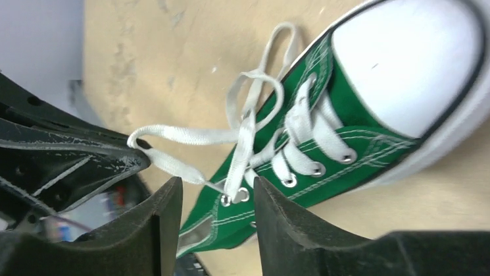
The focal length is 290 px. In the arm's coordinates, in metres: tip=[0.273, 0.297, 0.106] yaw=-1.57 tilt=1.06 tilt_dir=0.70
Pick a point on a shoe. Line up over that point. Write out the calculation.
Shoe: at (380, 99)
Going straight down, the gripper lands at: (265, 170)
Gap right in the image ≈ 0.060 m
Gap up in the image ≈ 0.042 m
Image right, in the arm's axes = (cos(yaw), sin(yaw)) = (cos(-1.57), sin(-1.57)) = (0.001, -1.000)
Image up, in the arm's axes = (-sin(yaw), cos(yaw)) = (1.000, 0.001)
Move = gap right · image right + gap up · image up = 0.060 · (0.001, -1.000) + 0.042 · (1.000, 0.001) = (0.042, -0.060) m
New position = tip + move = (0.273, 0.297) + (0.042, -0.060) = (0.315, 0.237) m
Length of the move = √(0.042² + (-0.060)²) = 0.073 m
Lined up already (within 0.02 m)? 0.073 ≥ 0.02, so no
